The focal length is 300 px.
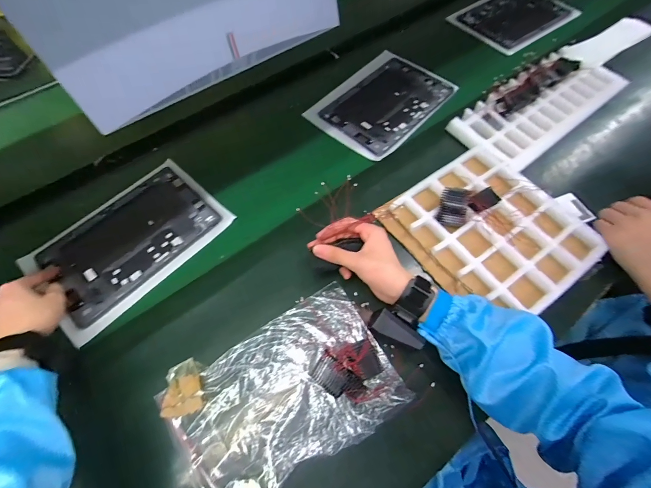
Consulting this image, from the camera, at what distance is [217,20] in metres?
0.574

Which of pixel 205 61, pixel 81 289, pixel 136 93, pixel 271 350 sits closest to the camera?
pixel 271 350

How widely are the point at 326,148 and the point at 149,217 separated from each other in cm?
34.7

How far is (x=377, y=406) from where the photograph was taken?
0.373m

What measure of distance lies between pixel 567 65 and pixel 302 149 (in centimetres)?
54.1

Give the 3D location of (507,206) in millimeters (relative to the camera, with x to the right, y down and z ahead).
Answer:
(287, -58, 469)

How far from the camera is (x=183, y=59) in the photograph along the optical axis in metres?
0.555

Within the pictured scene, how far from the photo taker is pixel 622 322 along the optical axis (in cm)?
53.9

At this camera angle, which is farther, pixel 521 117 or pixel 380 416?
pixel 521 117

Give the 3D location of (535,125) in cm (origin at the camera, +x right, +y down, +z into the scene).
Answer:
(39.1, -22.0, 55.2)

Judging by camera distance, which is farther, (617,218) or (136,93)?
(136,93)

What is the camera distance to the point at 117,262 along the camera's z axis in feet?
1.560

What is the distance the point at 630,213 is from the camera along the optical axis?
0.440m

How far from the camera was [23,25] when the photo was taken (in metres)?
0.383

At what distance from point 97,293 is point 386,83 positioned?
68.0 cm

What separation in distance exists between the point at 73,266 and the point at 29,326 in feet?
0.505

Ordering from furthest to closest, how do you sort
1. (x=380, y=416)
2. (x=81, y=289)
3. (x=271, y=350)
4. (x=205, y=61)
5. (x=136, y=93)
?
(x=205, y=61), (x=136, y=93), (x=81, y=289), (x=271, y=350), (x=380, y=416)

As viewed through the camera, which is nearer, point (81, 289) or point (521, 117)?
point (81, 289)

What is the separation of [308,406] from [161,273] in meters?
0.301

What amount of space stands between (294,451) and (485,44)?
907 millimetres

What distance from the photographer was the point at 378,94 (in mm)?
645

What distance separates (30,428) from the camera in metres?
0.276

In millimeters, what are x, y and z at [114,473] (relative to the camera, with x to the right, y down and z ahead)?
(-259, 282, 365)
